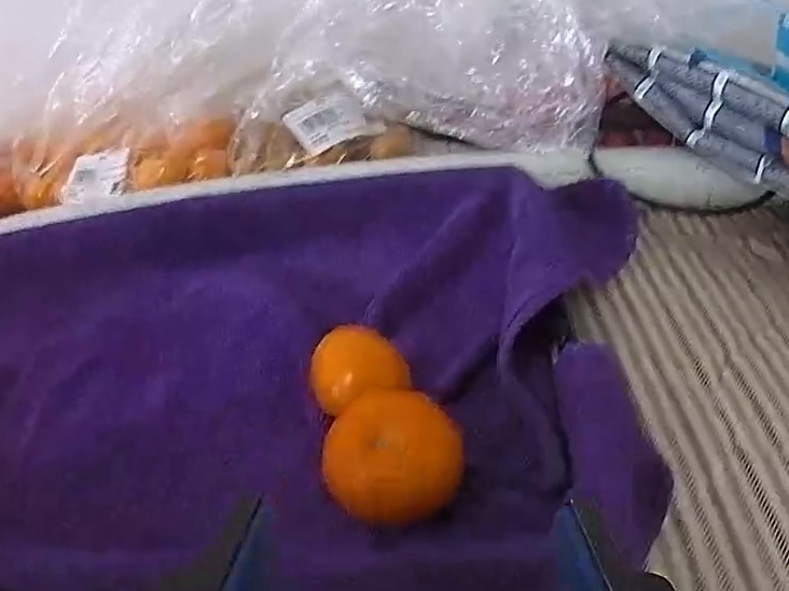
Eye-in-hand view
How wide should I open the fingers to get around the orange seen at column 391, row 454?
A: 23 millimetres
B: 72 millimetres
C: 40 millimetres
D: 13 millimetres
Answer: C
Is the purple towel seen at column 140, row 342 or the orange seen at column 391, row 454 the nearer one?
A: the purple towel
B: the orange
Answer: B
